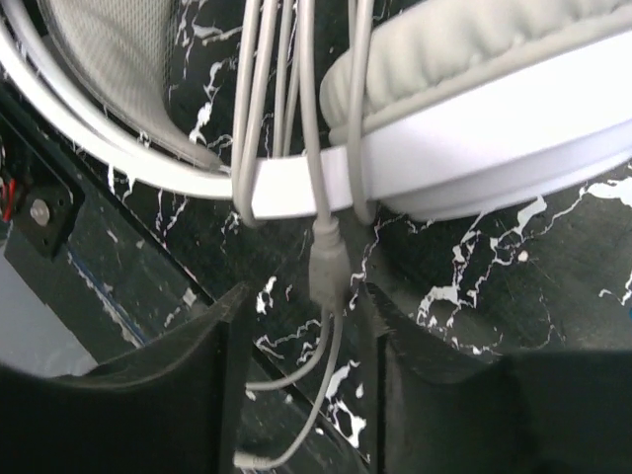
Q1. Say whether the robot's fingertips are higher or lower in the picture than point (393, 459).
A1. higher

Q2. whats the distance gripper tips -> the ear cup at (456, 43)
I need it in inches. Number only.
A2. 3.5

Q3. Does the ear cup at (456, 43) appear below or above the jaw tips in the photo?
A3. above

